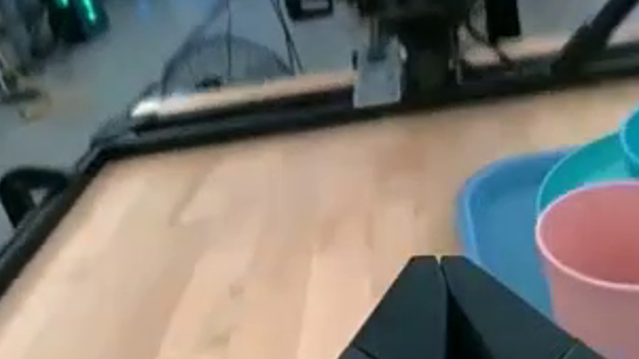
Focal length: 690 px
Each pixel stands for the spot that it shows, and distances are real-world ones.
Q1. I'm wondering how far the spot at pixel (259,296) is from the spot at pixel (320,345). Reply in plain English.
A1. Straight-line distance, the spot at pixel (320,345) to the spot at pixel (259,296): 3.1in.

Q2. I'm wondering how far the spot at pixel (153,186) is from the spot at pixel (89,252). Reply in plain English.
A2. Straight-line distance, the spot at pixel (89,252) to the spot at pixel (153,186): 4.3in.

Q3. I'm wondering how far the spot at pixel (13,68) is from the spot at pixel (392,210). Reply in plain English.
A3. Straight-line distance, the spot at pixel (392,210) to the spot at pixel (13,68): 155.6in.

Q4. The spot at pixel (89,252) is less than 10in from camera, true? (Y/N)
A4. N

Q5. delta depth the spot at pixel (13,68) vs the spot at pixel (153,186)? Answer in a sentence.
A5. From the camera, the spot at pixel (13,68) is more distant than the spot at pixel (153,186) by 130.6in.

Q6. How far does the camera sit from the spot at pixel (447,189)? Answer in a sentence.
A6. The spot at pixel (447,189) sits 22.8in from the camera.

Q7. How far away from the viewer does the spot at pixel (392,210) sit? Answer in a sentence.
A7. From the viewpoint of this photo, the spot at pixel (392,210) is 22.4in away.

Q8. What distance separates the spot at pixel (320,345) from the camera? Answer in a sentence.
A8. The spot at pixel (320,345) is at a depth of 17.5in.

